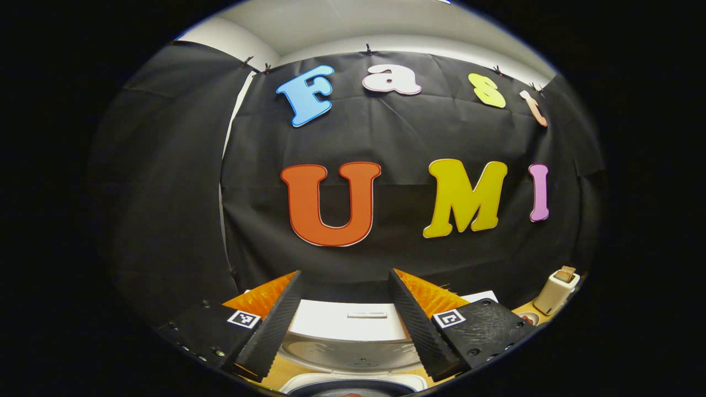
Prompt: What is the depth value of point (x=407, y=246)?
Response: 510mm

Prompt: Depth of point (x=241, y=95) from the viewer?
Response: 560mm

Prompt: Work out how far point (x=370, y=129) is from the camera's viewpoint.
Response: 526mm

Prompt: How far is point (x=246, y=147) located from point (x=241, y=95)?
Response: 355mm

Prompt: How much extra distance from the camera does point (x=246, y=147) have compared with point (x=471, y=257)?
Response: 78mm

Prompt: How far would I have to move to get from point (x=356, y=105) to point (x=375, y=213) in a straight line?
Response: 429mm

Prompt: What's the spatial distance between point (x=370, y=129) and point (x=407, y=246)?
Response: 435mm

Prompt: What is the depth value of point (x=356, y=105)?
Response: 535mm

